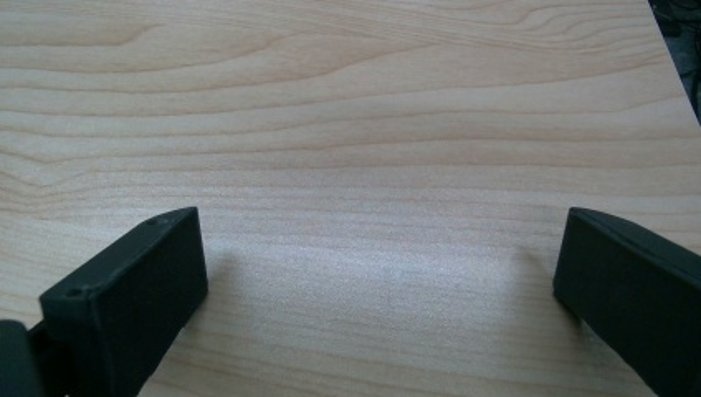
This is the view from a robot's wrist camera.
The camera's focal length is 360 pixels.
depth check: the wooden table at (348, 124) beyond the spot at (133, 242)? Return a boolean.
true
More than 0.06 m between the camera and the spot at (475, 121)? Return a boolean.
true
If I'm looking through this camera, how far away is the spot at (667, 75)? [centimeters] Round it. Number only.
13
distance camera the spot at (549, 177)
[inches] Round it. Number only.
4
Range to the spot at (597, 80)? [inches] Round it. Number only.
5
